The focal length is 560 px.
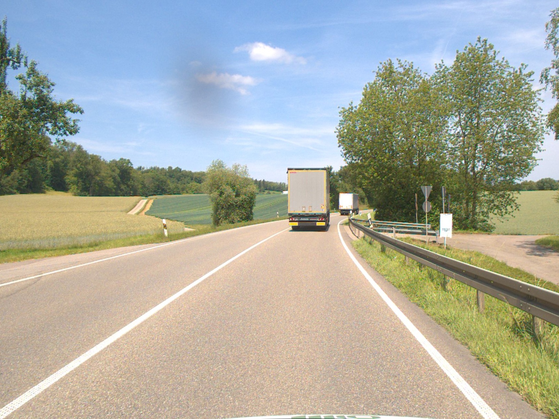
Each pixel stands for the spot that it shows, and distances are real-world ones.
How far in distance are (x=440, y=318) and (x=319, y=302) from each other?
2.04m

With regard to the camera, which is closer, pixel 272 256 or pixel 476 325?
pixel 476 325

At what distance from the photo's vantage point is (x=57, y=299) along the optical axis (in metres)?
9.73

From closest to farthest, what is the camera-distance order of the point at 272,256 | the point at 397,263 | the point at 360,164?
the point at 397,263 < the point at 272,256 < the point at 360,164

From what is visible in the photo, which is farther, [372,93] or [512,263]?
[372,93]

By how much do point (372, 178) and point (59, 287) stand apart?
38.1m

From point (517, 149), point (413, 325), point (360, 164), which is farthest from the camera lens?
point (360, 164)

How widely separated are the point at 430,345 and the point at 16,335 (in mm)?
4918

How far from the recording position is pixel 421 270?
36.9 ft

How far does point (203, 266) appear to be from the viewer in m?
15.1

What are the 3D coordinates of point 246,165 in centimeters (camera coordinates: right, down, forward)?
(-459, -585, 7839)

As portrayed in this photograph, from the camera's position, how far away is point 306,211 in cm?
3614

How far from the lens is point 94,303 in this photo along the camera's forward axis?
9.33 metres

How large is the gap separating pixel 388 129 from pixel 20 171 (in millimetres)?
27450

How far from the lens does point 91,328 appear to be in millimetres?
7415

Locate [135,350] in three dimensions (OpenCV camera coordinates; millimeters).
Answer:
(-1561, 1455, 6196)

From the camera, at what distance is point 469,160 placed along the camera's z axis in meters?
45.2

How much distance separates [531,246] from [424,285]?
25062 millimetres

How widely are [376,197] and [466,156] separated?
9397 mm

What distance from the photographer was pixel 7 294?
10305 mm

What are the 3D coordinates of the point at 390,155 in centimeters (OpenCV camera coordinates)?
(913, -427, 4611)

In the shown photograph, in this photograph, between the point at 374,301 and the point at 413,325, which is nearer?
the point at 413,325

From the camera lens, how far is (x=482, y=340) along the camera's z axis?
6.32m
